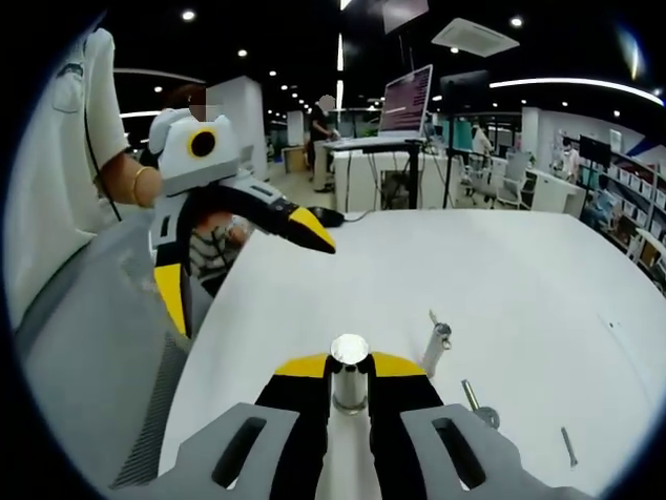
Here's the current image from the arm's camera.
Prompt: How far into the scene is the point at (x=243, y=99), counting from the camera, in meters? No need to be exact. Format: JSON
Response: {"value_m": 3.19}

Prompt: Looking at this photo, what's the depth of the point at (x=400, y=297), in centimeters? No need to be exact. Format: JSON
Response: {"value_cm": 26}

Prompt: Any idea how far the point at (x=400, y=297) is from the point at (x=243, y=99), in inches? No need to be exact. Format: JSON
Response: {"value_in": 176}

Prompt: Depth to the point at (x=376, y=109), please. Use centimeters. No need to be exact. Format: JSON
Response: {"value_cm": 466}

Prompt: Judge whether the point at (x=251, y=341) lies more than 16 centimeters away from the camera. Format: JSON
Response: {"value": true}

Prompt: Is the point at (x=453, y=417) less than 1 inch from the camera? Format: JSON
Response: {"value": false}

